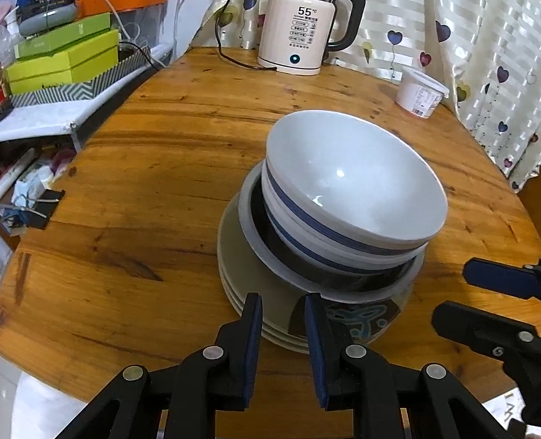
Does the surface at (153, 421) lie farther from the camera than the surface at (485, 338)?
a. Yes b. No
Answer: b
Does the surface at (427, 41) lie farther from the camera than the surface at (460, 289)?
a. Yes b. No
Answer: a
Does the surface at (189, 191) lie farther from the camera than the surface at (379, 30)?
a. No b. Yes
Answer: a
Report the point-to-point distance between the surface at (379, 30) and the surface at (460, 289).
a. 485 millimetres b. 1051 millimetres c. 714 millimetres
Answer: c
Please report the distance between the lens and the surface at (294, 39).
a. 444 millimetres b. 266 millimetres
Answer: a
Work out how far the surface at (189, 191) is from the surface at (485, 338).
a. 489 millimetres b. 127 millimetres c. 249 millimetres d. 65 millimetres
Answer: c
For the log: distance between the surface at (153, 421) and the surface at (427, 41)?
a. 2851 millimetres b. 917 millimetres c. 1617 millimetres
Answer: b
